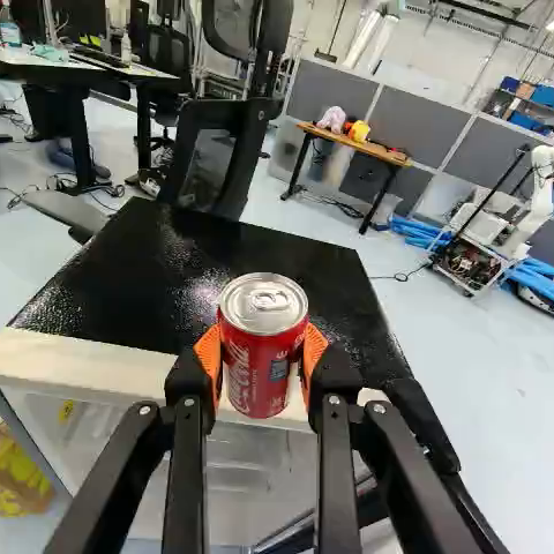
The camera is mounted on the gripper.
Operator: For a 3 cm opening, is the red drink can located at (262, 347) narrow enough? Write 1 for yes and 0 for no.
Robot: 0
